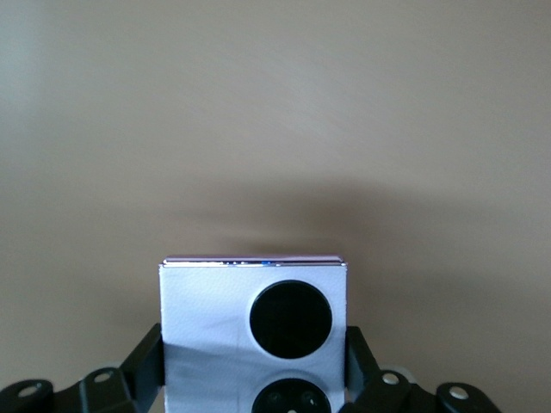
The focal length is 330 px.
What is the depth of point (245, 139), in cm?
21.4
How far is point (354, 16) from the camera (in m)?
0.19
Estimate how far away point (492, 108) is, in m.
0.19
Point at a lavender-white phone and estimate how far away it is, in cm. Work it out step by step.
Position in the image: (254, 330)
Edges: (163, 334), (344, 334)
Apparent size = 344 − 163 = 181 px
True size ≈ 7.1 cm
Distance from the camera = focal length × true size / apparent size = 330 × 7.1 / 181 = 12.9 cm
